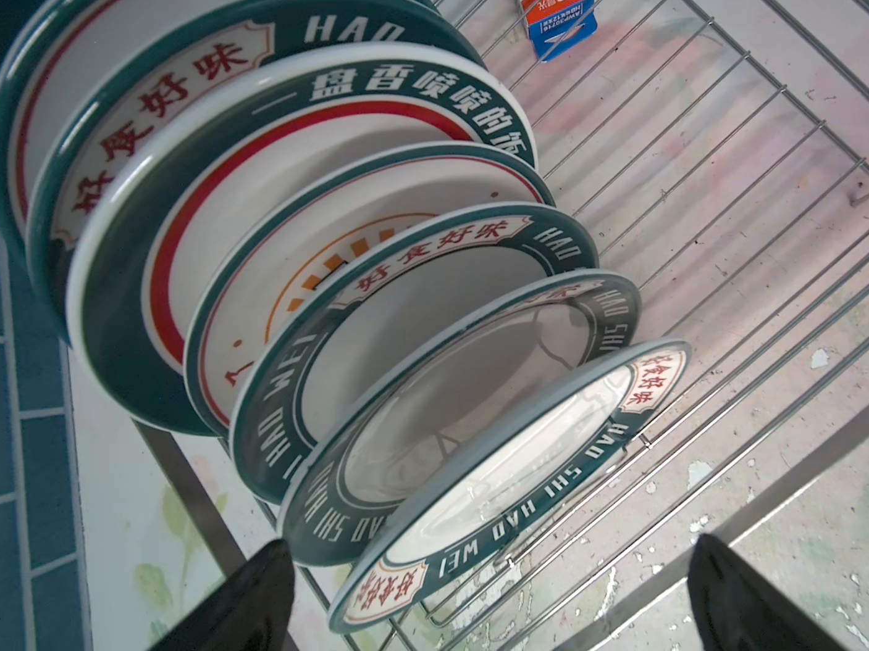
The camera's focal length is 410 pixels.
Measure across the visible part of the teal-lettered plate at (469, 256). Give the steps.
Real size ≈ 13.8 cm
Opposite edges: (230, 444), (549, 207)
Size in pixels = sqrt((549 - 230)^2 + (444 - 207)^2) = 397 px
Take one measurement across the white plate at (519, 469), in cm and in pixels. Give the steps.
Real size ≈ 16.6 cm
Opposite edges: (329, 617), (681, 340)
Size in pixels = sqrt((681 - 329)^2 + (617 - 340)^2) = 448 px
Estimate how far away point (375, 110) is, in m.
0.15
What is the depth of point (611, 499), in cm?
27.6
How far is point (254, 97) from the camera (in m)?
0.12
